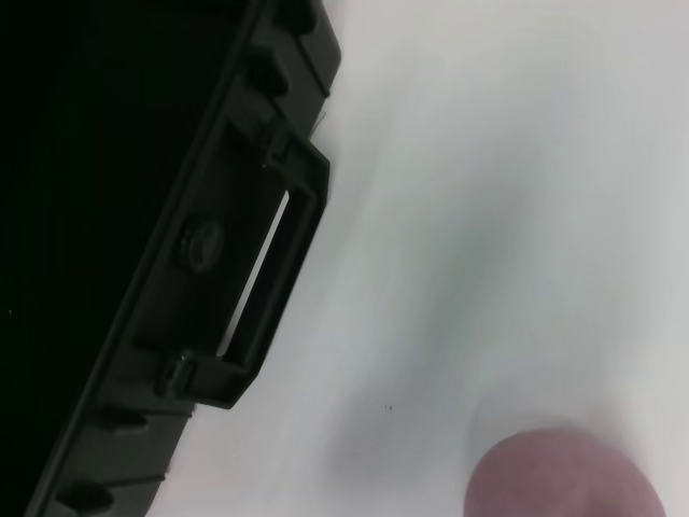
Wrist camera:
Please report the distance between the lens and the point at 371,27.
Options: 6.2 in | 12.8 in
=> 12.8 in
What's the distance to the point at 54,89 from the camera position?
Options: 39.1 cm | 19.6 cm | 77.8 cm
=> 39.1 cm
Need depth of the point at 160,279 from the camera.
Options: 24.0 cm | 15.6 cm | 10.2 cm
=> 24.0 cm
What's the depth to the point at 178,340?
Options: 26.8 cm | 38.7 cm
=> 26.8 cm
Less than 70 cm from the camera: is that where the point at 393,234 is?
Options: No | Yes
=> Yes
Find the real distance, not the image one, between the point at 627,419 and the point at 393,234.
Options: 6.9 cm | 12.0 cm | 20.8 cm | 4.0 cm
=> 12.0 cm
